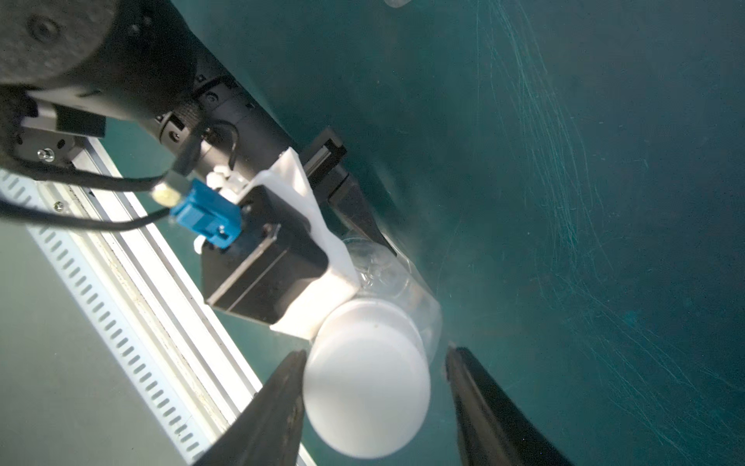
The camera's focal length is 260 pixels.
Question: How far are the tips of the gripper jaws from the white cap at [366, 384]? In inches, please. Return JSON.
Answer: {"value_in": 0.6}

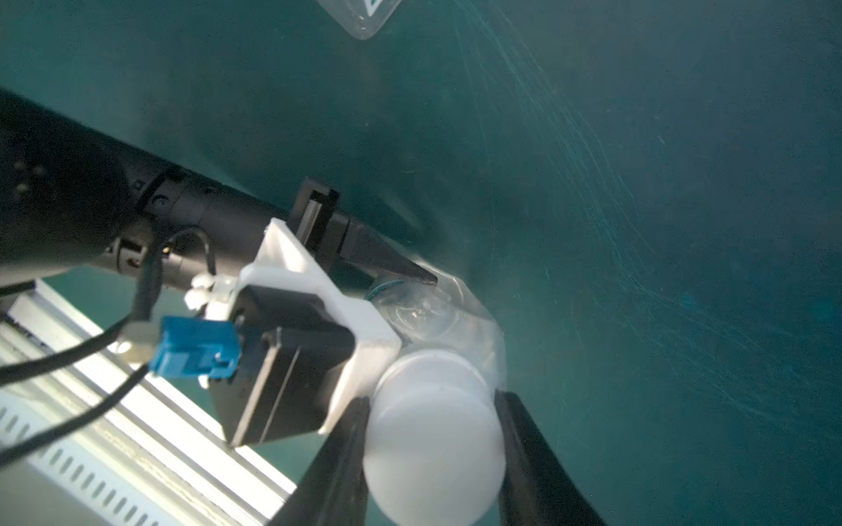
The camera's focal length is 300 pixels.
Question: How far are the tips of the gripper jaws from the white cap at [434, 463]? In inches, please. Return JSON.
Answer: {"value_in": 0.6}

